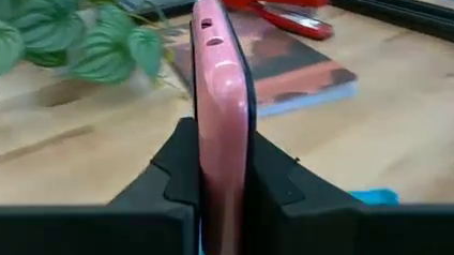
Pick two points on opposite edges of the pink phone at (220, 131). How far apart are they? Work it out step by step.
Real span ≈ 1.2 cm
Opposite edges: (199, 132), (254, 130)
Apparent span = √((254 - 199)² + (132 - 130)²) = 55 px
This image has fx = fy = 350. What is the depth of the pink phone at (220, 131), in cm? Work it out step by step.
Distance from the camera = focal length × real span / apparent span = 350 × 1.2 / 55 = 7.6 cm
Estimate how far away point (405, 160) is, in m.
0.259
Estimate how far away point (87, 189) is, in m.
0.243
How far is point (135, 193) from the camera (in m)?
0.063
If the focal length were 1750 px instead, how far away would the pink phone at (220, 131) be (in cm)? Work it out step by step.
Distance from the camera = focal length × real span / apparent span = 1750 × 1.2 / 55 = 38.2 cm
